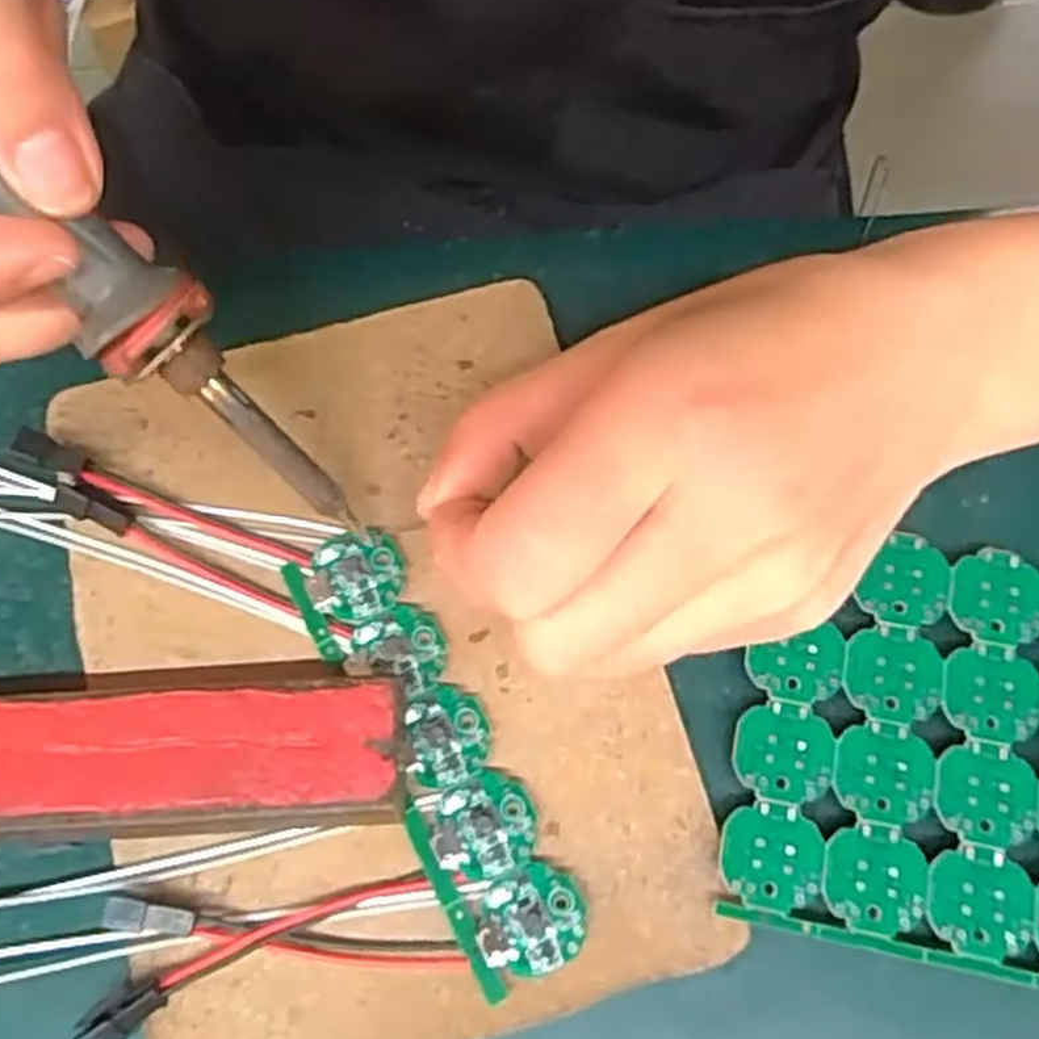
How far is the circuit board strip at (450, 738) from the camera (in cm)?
22.8
